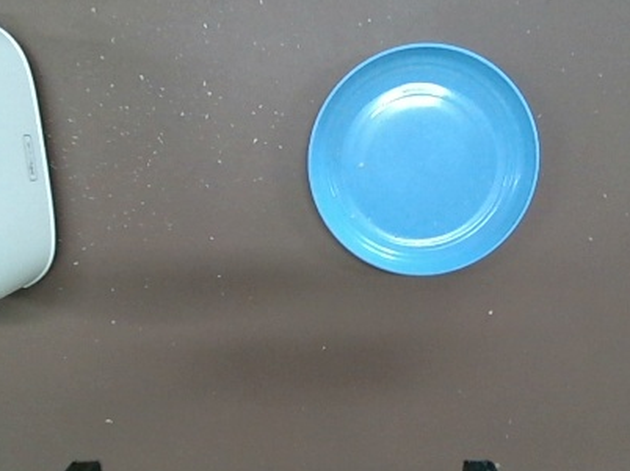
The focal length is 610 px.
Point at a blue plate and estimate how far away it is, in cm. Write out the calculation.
Position in the image: (423, 152)
Endpoints: (423, 44), (423, 274)
Apparent span = 274 − 44 = 230 px
Physical span ≈ 19.6 cm
Distance from the camera = focal length × physical span ÷ apparent span = 610 × 19.6 ÷ 230 = 52.0 cm
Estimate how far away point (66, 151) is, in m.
0.533
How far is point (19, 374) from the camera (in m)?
0.572
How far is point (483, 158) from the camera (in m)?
0.531
